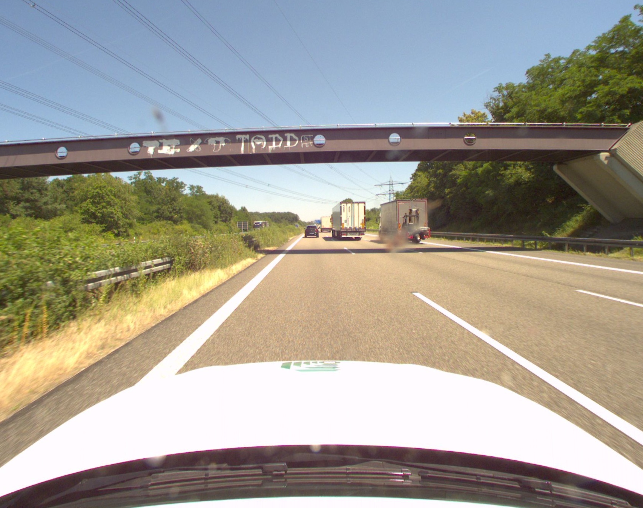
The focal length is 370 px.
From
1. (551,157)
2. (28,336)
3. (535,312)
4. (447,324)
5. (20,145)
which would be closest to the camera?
(28,336)

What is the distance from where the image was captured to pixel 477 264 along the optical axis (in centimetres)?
1432

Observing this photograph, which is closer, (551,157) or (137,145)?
(137,145)

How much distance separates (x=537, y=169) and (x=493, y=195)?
4.93 meters

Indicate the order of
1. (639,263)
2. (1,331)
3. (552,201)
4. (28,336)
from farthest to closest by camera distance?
(552,201), (639,263), (28,336), (1,331)

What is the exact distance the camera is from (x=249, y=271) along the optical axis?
12.7 metres

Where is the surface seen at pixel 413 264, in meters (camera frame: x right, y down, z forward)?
(3.55, 0.37, 14.57)

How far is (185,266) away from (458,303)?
7.82 metres

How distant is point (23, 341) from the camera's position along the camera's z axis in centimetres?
449

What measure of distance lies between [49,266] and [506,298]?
28.0 feet

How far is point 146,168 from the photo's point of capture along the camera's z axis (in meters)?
22.0

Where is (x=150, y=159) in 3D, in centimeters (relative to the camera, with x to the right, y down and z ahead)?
(-939, -511, 1928)

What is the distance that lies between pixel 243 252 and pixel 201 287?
364 inches

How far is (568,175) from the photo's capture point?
22775 mm

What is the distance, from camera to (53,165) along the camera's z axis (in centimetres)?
1925

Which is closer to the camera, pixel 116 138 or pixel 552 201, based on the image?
pixel 116 138

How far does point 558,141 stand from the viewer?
763 inches

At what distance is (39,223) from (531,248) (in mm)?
23790

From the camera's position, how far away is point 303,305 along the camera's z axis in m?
7.28

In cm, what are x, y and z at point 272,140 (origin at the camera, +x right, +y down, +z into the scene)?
(-265, -599, 1902)

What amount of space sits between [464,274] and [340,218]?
25.1 metres

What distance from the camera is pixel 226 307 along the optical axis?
7.01 meters

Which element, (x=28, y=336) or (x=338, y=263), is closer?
(x=28, y=336)
